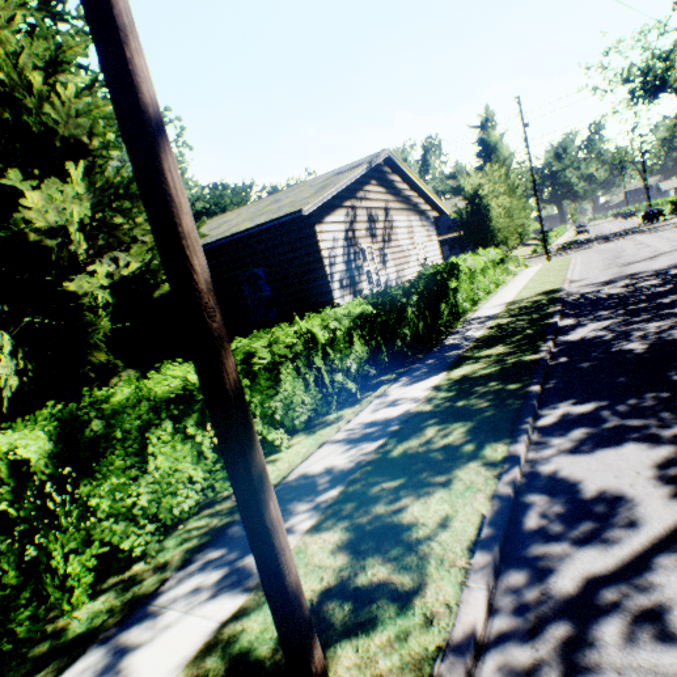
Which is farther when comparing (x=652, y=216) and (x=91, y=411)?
(x=652, y=216)

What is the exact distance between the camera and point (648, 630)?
2.69 m

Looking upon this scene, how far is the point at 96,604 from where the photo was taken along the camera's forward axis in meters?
4.75

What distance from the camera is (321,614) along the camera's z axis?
11.5ft

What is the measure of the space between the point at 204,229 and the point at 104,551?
1322 cm

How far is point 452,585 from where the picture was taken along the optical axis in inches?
134

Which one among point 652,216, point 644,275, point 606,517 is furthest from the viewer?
point 652,216

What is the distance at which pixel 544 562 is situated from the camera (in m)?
3.49

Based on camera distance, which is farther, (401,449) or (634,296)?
(634,296)

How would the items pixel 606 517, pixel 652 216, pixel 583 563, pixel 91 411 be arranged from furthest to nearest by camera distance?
pixel 652 216
pixel 91 411
pixel 606 517
pixel 583 563

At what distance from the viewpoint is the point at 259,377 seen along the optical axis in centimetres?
749

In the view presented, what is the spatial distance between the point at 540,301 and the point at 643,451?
1134cm

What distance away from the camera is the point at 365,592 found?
3610 millimetres

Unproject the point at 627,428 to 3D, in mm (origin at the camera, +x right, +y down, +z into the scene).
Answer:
(3700, 1146, 5122)

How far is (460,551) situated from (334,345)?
18.9 feet

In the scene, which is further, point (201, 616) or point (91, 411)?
point (91, 411)

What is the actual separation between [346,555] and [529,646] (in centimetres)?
179

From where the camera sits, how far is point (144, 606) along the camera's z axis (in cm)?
431

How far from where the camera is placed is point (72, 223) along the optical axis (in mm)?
10145

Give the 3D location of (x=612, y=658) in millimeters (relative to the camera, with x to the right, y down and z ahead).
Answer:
(1746, 2029, 2597)

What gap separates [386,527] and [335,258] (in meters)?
8.70

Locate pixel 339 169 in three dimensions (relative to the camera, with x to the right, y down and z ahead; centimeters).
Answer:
(9, -629, 1541)

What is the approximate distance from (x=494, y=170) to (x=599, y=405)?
71.4ft
